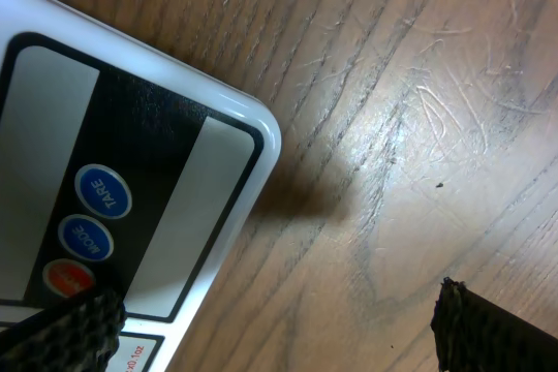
Query: Which ways, and how much each, should the gripper shift so its fingertips land on the scale @ (226, 155), in m?
Result: Left by 0.013 m, up by 0.041 m and forward by 0.010 m
